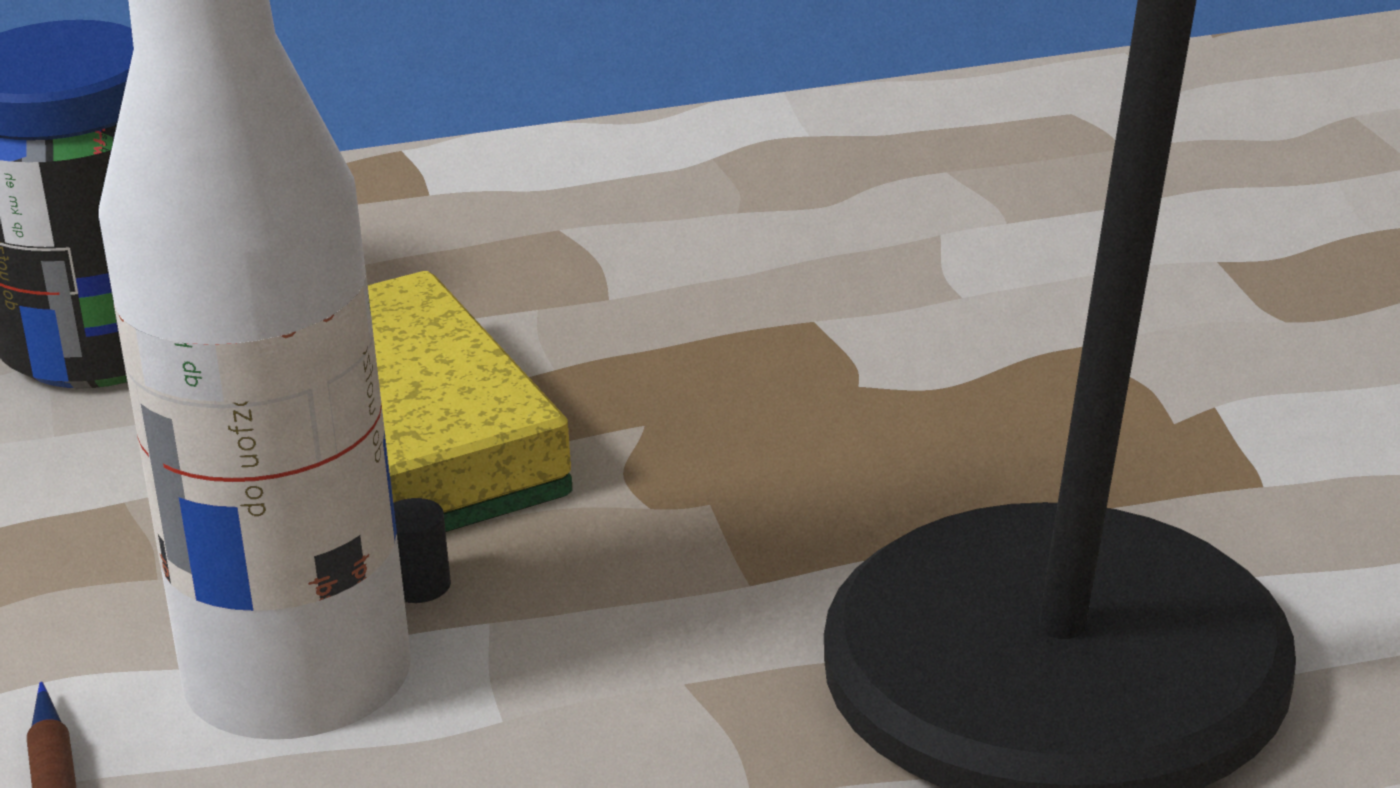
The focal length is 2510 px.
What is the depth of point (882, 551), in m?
0.67
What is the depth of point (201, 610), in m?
0.62
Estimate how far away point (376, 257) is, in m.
0.86
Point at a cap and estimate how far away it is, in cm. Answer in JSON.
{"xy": [422, 549], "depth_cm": 67.7}
